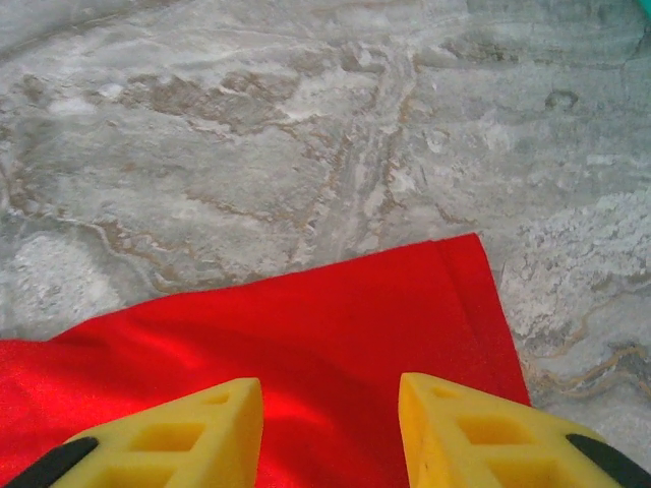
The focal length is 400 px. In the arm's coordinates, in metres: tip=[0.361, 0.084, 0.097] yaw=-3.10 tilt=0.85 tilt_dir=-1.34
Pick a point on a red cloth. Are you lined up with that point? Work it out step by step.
Red cloth: pixel (329, 336)
Going straight down, the gripper lands at: (370, 399)
Gap right in the picture ~ -0.017 m
Gap up in the picture ~ 0.026 m
Picture right, in the arm's axes = (cos(yaw), sin(yaw)) = (cos(-3.10), sin(-3.10)) = (-0.999, -0.042)
Picture up, in the arm's axes = (-sin(yaw), cos(yaw)) = (0.042, -0.999)
Move = gap right * picture right + gap up * picture up = -0.017 * (-0.999, -0.042) + 0.026 * (0.042, -0.999) = (0.018, -0.025) m
Target = tip + move = (0.361, 0.084) + (0.018, -0.025) = (0.379, 0.059) m
Distance to move = sqrt(0.018**2 + (-0.025)**2) = 0.031 m
Lined up (within 0.02 m)? 0.031 >= 0.02, so no
